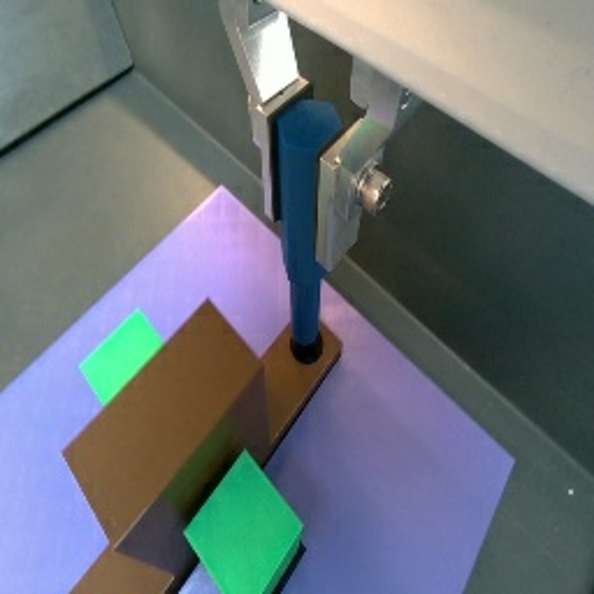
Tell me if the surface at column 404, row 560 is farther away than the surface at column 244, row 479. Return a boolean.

true

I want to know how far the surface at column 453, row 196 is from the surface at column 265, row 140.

From the surface at column 453, row 196 to the surface at column 265, row 140 it is 15.1 centimetres.

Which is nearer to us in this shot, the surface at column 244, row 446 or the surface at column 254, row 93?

Between the surface at column 244, row 446 and the surface at column 254, row 93, the one more in the foreground is the surface at column 254, row 93.

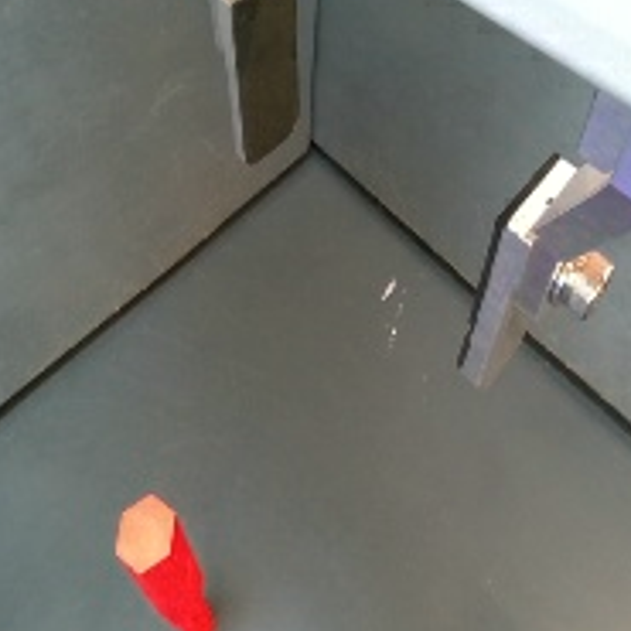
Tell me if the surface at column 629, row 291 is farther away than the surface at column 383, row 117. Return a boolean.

false

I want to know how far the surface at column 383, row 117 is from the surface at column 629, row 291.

From the surface at column 383, row 117 to the surface at column 629, row 291 it is 19.2 centimetres.

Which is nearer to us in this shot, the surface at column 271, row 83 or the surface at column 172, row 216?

Between the surface at column 271, row 83 and the surface at column 172, row 216, the one more in the foreground is the surface at column 271, row 83.

